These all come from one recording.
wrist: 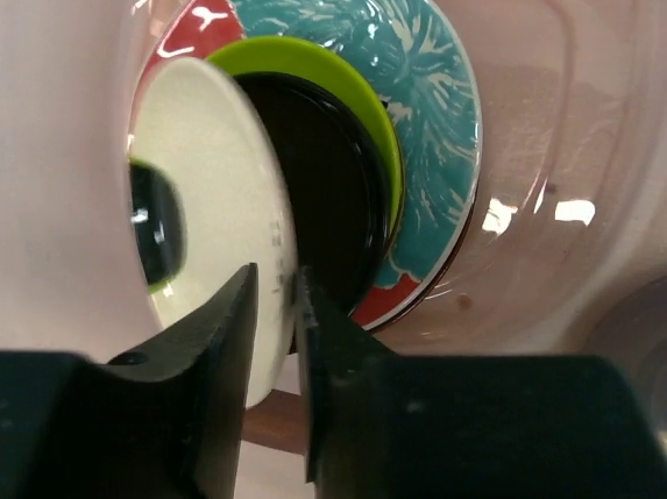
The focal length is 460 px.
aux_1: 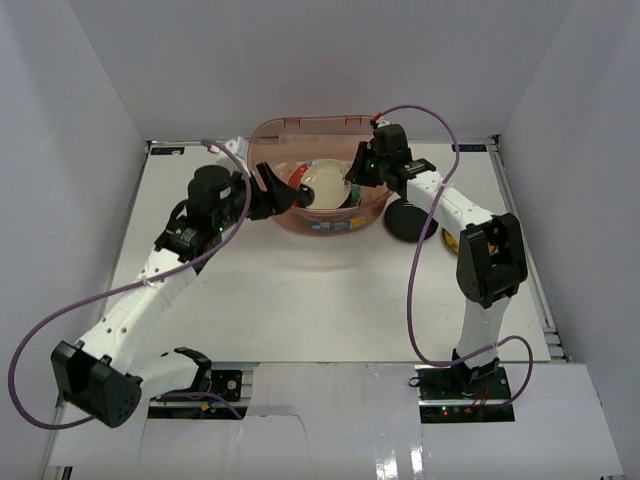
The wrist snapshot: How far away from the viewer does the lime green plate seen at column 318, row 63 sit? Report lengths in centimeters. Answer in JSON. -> {"result_cm": 22.4}
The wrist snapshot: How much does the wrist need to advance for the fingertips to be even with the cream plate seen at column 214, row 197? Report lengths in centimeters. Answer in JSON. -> {"result_cm": 5.3}
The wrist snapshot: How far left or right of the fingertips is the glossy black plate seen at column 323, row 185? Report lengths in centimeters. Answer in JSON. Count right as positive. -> {"right_cm": 2.0}
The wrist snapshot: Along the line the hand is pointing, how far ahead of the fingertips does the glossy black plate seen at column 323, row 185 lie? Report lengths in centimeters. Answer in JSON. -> {"result_cm": 7.4}
